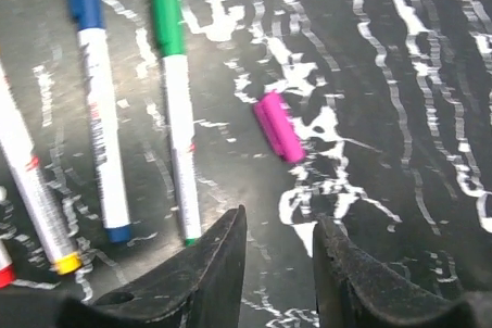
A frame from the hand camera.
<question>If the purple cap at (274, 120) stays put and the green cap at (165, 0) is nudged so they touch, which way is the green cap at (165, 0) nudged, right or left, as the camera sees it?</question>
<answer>Right.</answer>
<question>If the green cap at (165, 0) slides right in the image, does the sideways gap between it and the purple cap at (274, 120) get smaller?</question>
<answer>Yes.</answer>
